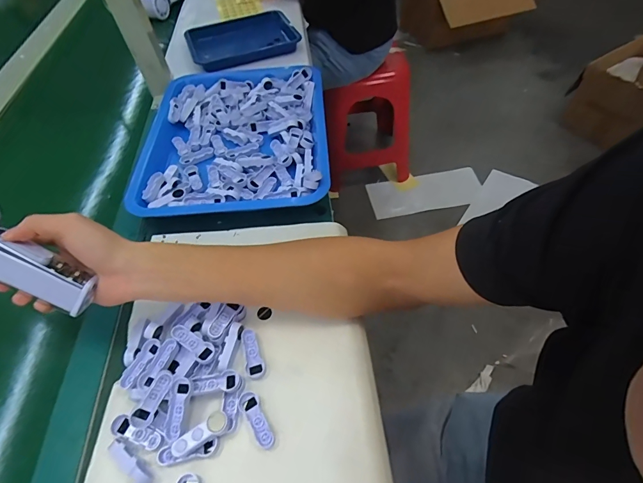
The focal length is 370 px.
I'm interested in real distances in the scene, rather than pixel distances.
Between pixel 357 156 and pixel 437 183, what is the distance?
0.341 metres

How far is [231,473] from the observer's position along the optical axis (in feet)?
1.013

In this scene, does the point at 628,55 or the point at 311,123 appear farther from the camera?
the point at 628,55

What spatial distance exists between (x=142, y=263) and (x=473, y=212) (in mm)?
1313

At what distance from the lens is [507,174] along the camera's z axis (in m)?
1.435

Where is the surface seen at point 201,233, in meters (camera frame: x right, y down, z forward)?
(-0.151, -0.010, 0.460)

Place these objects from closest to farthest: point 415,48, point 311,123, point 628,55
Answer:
point 311,123, point 628,55, point 415,48

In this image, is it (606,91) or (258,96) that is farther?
(606,91)

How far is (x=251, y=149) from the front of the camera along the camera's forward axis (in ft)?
1.768

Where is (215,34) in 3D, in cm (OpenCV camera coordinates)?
(-22.0, -43.1, 76.0)

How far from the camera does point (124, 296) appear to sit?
0.336m

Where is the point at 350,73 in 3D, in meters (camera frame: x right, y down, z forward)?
(0.089, -0.507, 1.099)

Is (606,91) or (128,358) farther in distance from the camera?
(606,91)

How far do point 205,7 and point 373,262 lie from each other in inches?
34.33

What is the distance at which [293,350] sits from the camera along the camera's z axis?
36.4cm

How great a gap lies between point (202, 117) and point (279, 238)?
0.271 meters

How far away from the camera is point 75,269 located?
338 mm

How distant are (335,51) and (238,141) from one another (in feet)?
2.172

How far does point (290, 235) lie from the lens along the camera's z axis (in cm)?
46.5

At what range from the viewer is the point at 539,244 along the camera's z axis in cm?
24.6

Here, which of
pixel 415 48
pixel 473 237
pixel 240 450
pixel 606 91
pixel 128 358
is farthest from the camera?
pixel 415 48

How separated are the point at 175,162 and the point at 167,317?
24.8 cm

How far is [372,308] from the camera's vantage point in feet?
1.184
